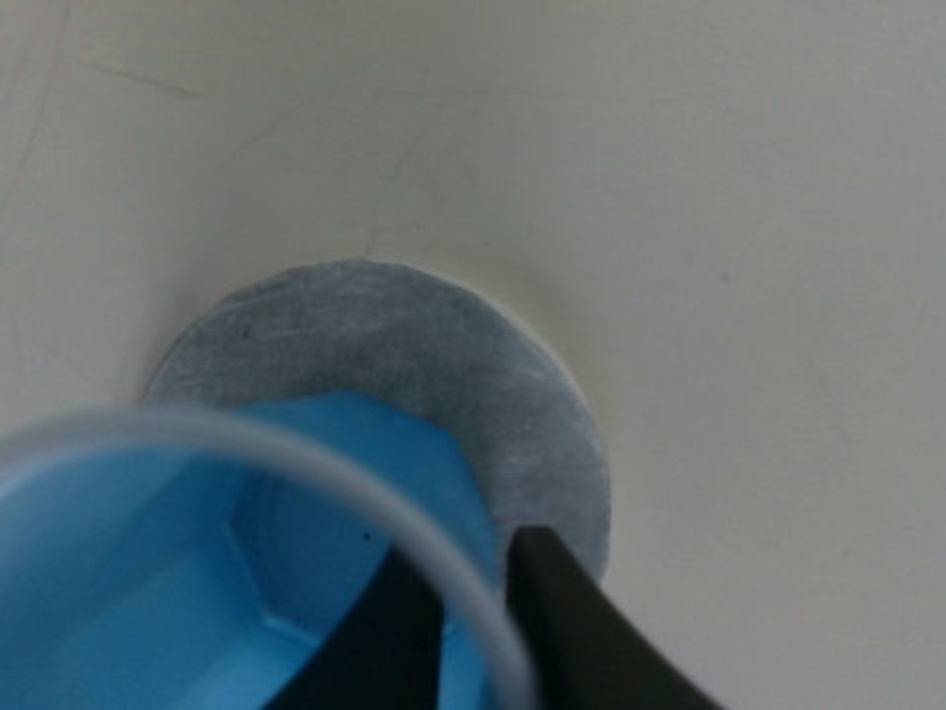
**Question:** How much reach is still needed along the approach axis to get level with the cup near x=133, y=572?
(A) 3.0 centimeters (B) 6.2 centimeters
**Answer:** (A) 3.0 centimeters

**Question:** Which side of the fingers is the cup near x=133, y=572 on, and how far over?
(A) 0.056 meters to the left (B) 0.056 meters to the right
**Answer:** (A) 0.056 meters to the left

